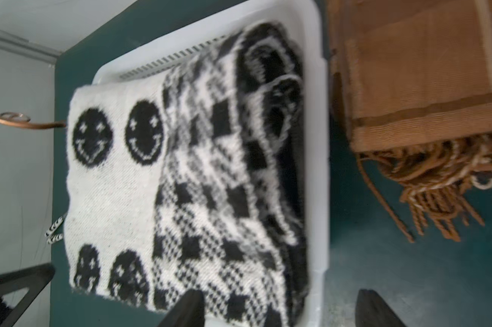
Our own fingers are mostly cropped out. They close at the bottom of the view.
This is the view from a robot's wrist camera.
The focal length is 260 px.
How far left or right should I steer the arm to line up with the brown plaid scarf?
Best guess: 161 mm to the right.
To aim straight at the brown plaid scarf, how far up or down in the tool frame should the gripper travel?
Around 84 mm up, I think.
What advance is still needed to bring the fingertips level with the brown plaid scarf?
It's 153 mm.
